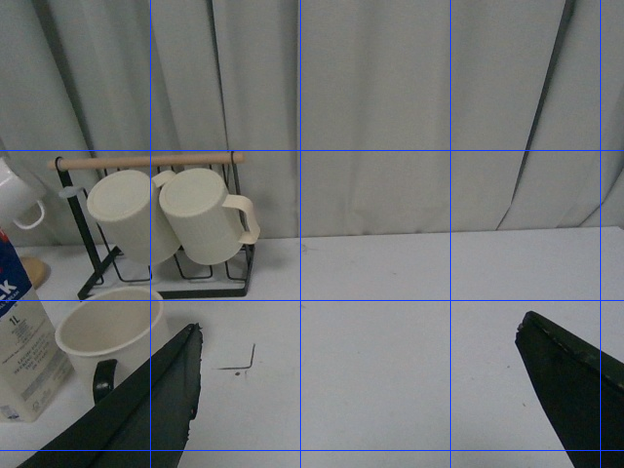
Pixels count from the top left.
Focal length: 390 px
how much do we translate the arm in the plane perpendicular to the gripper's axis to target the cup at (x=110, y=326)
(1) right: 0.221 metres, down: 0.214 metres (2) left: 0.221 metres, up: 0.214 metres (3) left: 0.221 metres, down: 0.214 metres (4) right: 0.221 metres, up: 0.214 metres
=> 3
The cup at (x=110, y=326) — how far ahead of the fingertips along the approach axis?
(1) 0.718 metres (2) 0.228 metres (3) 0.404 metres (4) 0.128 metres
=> 2
